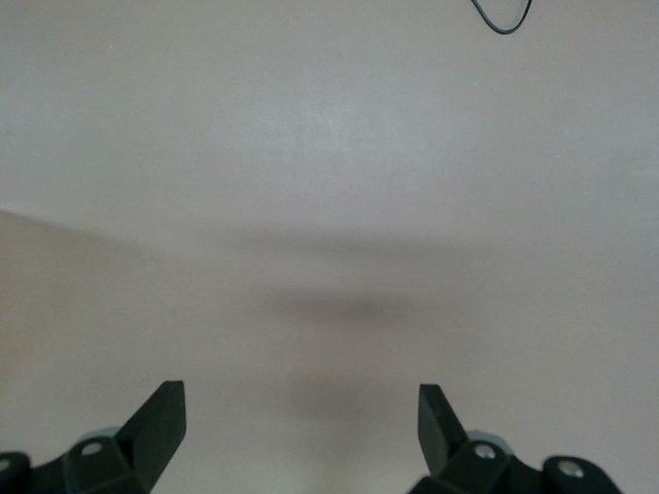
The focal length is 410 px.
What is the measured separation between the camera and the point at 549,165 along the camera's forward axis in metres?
0.552

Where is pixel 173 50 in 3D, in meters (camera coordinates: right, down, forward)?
(-0.209, -0.250, 0.531)

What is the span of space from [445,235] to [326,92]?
0.824 ft

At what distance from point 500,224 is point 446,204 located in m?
0.082

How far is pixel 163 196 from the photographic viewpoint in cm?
55.8

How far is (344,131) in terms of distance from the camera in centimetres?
54.4

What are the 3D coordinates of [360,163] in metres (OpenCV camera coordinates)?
(0.034, -0.109, 0.550)

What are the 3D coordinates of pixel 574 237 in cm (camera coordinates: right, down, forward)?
(32.9, -0.9, 56.9)

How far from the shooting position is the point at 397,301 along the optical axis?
0.589 metres

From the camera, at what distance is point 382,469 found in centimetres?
63.1

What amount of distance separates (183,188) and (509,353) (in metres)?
0.519

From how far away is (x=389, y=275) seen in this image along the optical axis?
582mm

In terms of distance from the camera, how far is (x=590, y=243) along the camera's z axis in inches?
22.46

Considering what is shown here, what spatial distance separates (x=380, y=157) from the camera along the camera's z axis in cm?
54.9

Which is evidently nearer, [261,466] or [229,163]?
[229,163]

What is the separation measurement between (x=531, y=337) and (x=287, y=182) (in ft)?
1.357

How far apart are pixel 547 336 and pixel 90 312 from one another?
2.160 feet

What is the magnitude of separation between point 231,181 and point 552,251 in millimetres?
454

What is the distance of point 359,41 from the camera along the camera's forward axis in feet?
1.727
